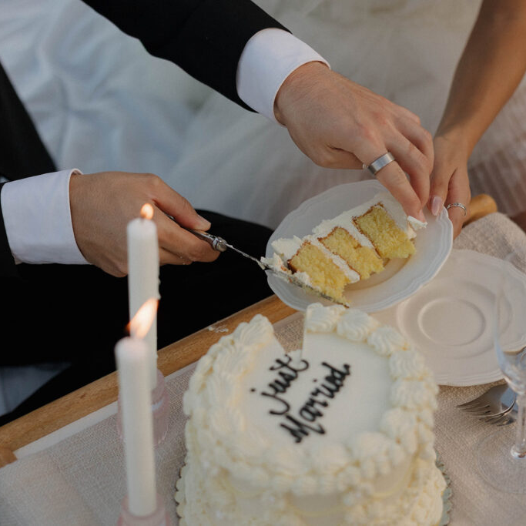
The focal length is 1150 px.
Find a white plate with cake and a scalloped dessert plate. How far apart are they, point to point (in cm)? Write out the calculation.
White plate with cake: at (357, 248), depth ≈ 111.9 cm
Scalloped dessert plate: at (380, 283), depth ≈ 111.9 cm
Difference in the image plane ≈ 4.1 cm
Depth difference = 111.9 − 111.9 = 0.0 cm
Distance = √(difference in the image plane² + depth difference²) = √(4.1² + 0.0²) = 4.1 cm
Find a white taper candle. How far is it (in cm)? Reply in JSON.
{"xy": [143, 276], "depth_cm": 80.0}
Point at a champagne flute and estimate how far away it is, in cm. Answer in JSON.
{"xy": [524, 370], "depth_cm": 90.4}
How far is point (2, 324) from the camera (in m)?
1.288
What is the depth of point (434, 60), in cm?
161.9
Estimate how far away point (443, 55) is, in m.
1.622
